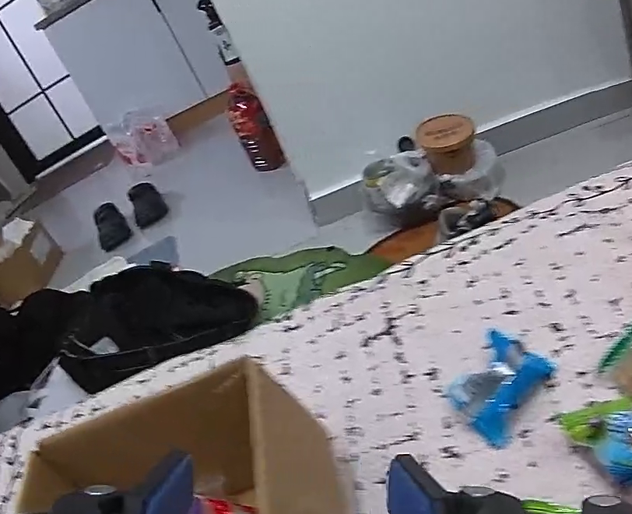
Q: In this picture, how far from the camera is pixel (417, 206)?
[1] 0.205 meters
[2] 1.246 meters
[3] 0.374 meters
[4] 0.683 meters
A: [2] 1.246 meters
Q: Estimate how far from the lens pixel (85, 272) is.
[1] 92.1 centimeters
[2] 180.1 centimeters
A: [2] 180.1 centimeters
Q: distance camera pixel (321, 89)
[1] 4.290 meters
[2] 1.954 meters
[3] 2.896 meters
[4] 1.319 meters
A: [4] 1.319 meters
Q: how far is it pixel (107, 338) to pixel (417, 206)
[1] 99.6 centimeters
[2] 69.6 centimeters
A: [2] 69.6 centimeters
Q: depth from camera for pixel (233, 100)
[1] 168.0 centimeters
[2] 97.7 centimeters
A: [1] 168.0 centimeters
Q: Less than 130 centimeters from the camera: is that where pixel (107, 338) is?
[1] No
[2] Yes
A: [2] Yes
